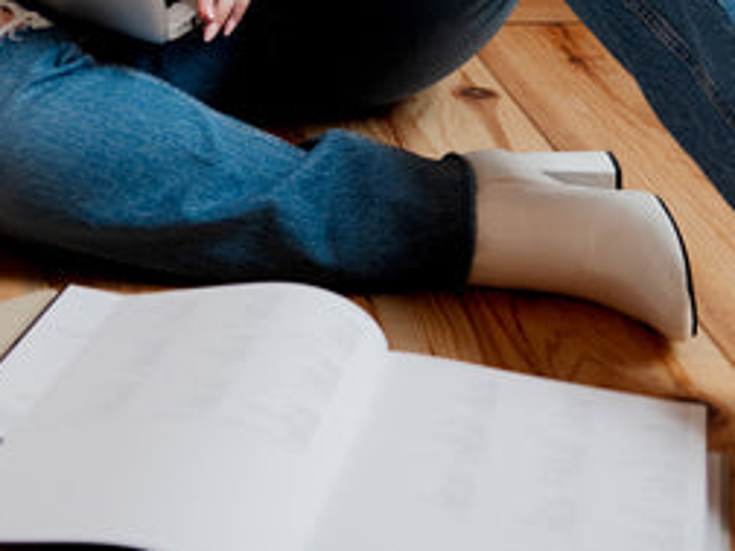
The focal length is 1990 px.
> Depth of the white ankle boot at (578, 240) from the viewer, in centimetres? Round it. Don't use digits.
One hundred thirty-four centimetres
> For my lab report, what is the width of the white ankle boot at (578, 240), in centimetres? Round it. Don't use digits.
Eight centimetres
